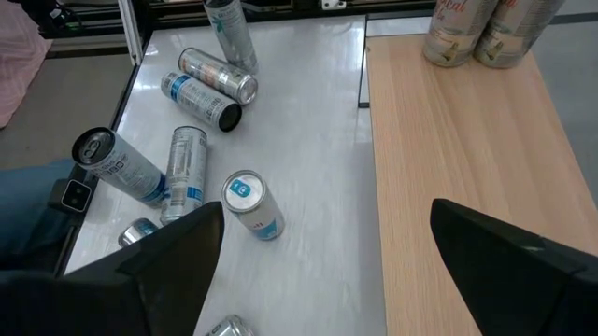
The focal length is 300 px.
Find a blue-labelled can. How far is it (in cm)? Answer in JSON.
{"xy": [248, 199], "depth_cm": 33.7}
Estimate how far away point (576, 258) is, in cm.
6.4
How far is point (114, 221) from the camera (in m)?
0.488
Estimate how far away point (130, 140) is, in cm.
56.0
